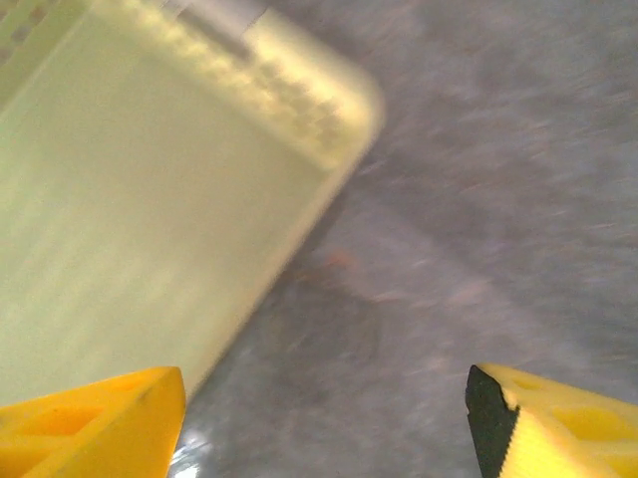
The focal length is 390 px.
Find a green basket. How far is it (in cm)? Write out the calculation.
Pixel: (150, 199)
Endpoints: (191, 28), (191, 393)
Size in the image = 393 - 28 = 365 px
Real size ≈ 22.0 cm
Distance from the camera = focal length * real size / size in the image = 390 * 22.0 / 365 = 23.5 cm
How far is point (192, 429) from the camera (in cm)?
22.0
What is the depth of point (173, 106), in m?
0.237
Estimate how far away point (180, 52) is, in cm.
24.0
